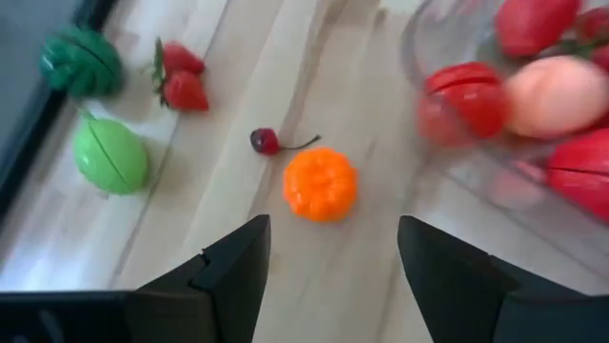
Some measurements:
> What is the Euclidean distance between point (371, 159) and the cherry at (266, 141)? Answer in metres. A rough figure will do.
About 0.08 m
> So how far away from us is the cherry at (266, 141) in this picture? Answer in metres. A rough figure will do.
About 0.24 m
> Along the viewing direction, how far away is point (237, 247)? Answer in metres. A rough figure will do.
About 0.08 m
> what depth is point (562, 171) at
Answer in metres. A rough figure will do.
About 0.18 m
